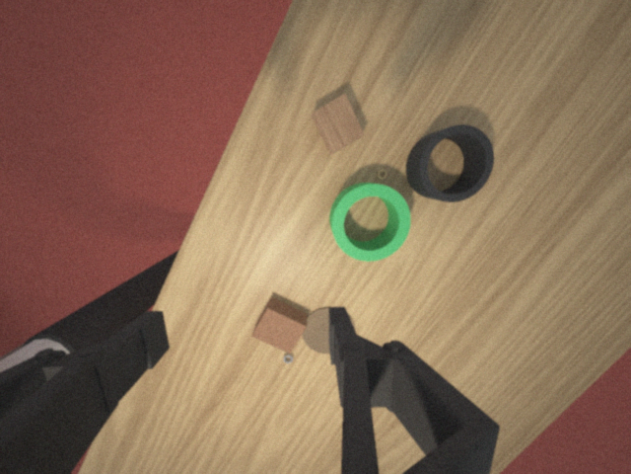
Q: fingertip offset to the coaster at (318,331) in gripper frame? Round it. Right 4 cm, down 19 cm, forward 27 cm
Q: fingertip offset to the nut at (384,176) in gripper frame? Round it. Right 14 cm, up 7 cm, forward 26 cm
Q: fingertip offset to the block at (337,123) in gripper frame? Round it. Right 6 cm, up 14 cm, forward 23 cm
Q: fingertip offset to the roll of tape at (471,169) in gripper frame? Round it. Right 26 cm, up 8 cm, forward 25 cm
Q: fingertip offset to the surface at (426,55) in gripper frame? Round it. Right 18 cm, up 23 cm, forward 26 cm
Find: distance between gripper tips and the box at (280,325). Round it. Approx. 28 cm
